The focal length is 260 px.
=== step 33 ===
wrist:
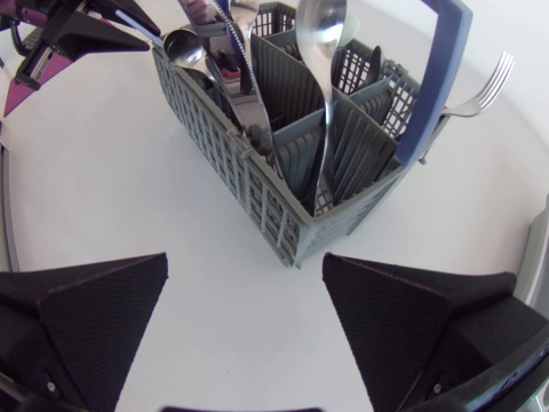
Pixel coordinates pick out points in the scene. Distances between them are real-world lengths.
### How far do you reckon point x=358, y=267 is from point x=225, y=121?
about 10.5 cm

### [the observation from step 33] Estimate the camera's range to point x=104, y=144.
about 27.6 cm

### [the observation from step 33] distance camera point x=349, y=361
about 18.8 cm

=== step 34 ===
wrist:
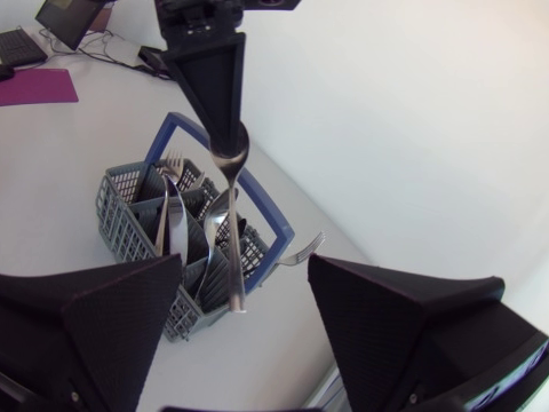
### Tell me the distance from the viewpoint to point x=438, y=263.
about 66.0 cm

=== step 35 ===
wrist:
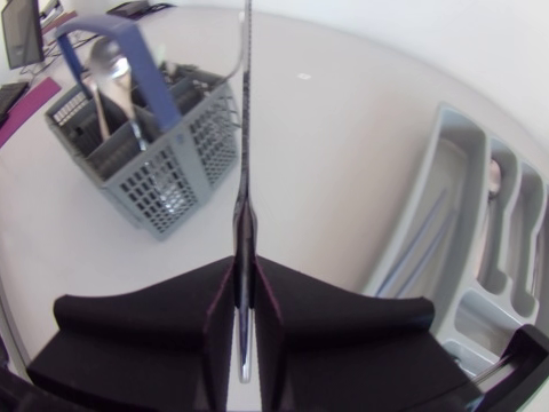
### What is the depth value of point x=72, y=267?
about 24.5 cm

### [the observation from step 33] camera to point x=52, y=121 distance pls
about 29.8 cm

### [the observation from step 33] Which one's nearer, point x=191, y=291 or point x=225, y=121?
point x=225, y=121

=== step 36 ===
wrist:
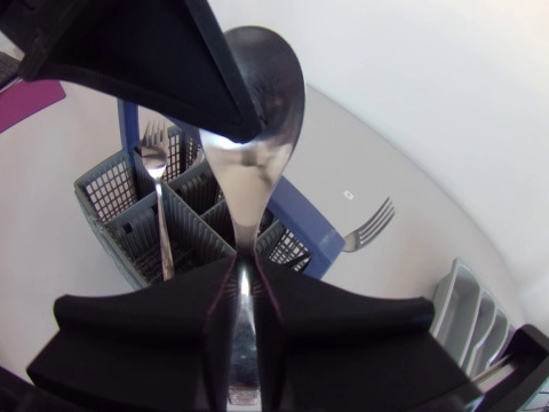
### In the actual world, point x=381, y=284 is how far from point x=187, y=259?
about 28.7 cm

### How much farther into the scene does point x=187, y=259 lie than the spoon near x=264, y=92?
about 19.6 cm

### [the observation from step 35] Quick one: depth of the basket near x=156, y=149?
about 18.4 cm

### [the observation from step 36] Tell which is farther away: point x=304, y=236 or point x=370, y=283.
point x=370, y=283

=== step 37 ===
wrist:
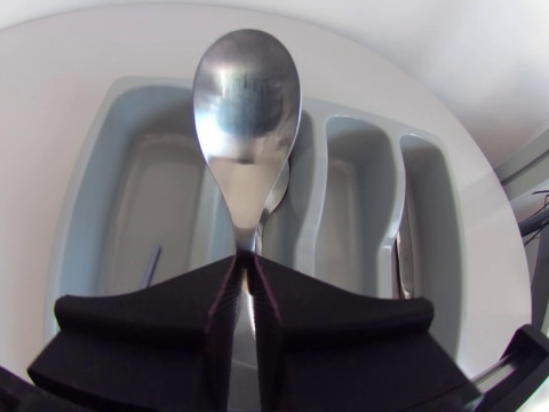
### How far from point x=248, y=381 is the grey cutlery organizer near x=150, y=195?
about 15.5 cm

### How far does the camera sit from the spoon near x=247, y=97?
about 7.9 cm

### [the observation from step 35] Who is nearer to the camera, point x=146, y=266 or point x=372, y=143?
point x=146, y=266

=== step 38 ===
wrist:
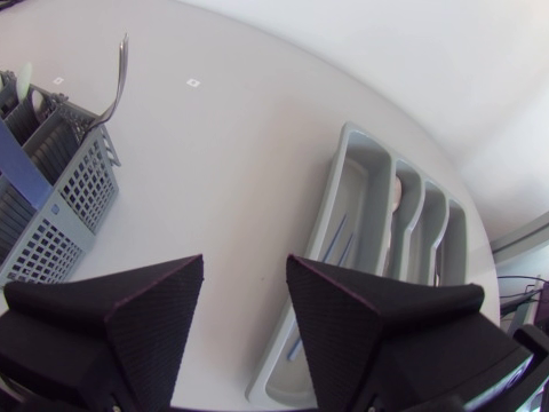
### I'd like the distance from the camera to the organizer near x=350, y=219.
about 34.4 cm

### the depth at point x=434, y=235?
about 35.6 cm

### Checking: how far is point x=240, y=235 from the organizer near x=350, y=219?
about 15.3 cm

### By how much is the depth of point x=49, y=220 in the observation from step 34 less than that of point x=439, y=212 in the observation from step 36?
23.4 cm

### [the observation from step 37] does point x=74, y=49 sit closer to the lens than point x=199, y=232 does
no

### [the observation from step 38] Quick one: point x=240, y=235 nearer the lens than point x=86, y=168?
no

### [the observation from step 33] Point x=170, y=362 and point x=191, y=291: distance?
about 6.8 cm

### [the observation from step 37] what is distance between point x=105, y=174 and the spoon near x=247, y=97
about 13.0 cm

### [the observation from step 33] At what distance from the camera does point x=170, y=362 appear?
about 18.0 cm

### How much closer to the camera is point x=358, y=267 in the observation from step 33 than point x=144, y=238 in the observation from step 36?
16.8 cm

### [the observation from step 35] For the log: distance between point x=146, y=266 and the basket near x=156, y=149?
about 13.7 cm

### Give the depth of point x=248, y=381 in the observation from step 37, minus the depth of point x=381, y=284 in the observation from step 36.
-22.1 cm

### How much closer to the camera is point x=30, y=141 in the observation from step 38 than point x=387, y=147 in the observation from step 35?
19.5 cm

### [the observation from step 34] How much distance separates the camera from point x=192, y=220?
about 31.7 cm

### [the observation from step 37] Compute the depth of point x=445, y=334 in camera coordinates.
about 15.7 cm

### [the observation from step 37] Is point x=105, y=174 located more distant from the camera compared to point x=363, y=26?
no

